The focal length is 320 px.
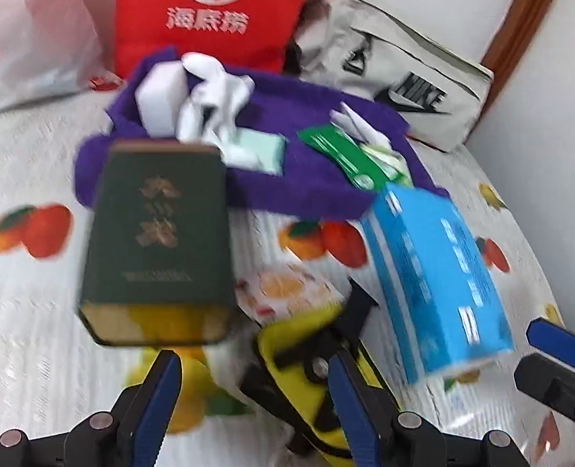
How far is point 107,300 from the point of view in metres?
0.125

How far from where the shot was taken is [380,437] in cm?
6.7

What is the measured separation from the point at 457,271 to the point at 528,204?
52.9 cm

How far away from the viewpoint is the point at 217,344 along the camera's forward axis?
0.189m

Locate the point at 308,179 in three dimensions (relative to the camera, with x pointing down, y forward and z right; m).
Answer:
(-0.044, 0.260, 0.017)

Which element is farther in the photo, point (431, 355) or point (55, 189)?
point (55, 189)

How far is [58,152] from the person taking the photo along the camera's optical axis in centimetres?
24.6

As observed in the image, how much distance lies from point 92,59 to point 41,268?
287 millimetres

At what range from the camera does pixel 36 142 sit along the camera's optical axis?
0.246 metres

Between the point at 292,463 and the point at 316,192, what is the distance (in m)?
0.201

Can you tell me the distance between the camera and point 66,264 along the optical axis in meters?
0.186

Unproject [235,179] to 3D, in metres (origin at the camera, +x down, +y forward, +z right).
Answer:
(-0.041, 0.241, -0.039)

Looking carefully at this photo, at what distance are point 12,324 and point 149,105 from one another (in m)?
0.211

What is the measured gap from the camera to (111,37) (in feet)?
1.062

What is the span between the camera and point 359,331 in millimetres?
200

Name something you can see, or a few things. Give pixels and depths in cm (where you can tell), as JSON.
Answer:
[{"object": "dark green box", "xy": [161, 236], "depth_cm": 15.3}, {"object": "purple towel", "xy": [313, 179]}, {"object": "white sponge block", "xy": [158, 102], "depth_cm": 25.5}, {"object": "pale green cloth", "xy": [261, 152]}, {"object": "green packet", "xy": [345, 158], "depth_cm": 33.3}]

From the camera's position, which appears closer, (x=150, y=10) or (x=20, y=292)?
(x=20, y=292)

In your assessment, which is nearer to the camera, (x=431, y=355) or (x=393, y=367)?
(x=431, y=355)
